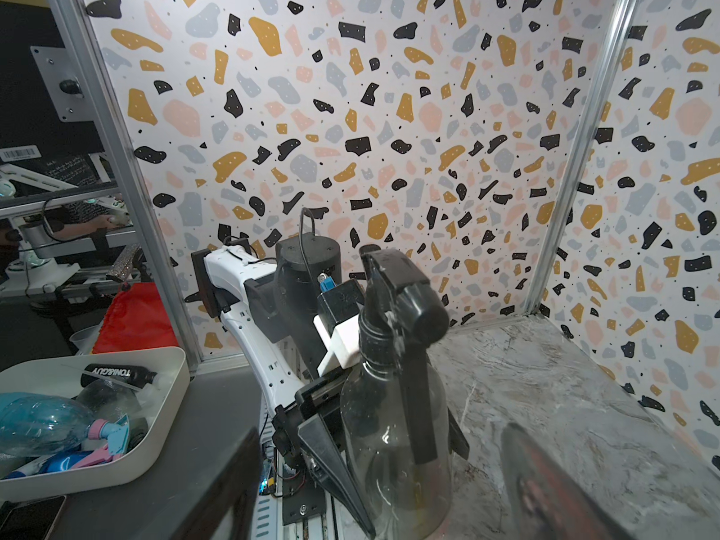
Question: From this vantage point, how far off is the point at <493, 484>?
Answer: 53.6 centimetres

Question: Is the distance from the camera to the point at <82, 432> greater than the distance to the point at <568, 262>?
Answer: Nope

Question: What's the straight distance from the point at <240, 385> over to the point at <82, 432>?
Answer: 26.1 centimetres

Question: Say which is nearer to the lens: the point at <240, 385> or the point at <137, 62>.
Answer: The point at <137, 62>

